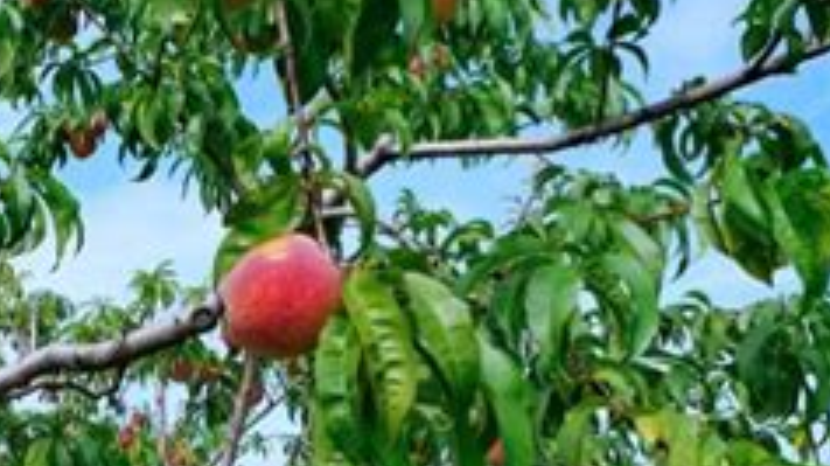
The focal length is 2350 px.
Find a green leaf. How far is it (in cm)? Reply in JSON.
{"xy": [348, 443], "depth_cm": 115.0}
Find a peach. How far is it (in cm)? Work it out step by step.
Pixel: (281, 296)
Edge pixels: (239, 348), (320, 247)
Size in the image = √((320 - 239)² + (348 - 247)²) = 129 px
Actual size ≈ 6.8 cm
Depth = focal length × actual size / size in the image = 2350 × 6.8 / 129 = 123.9 cm
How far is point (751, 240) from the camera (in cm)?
158.2
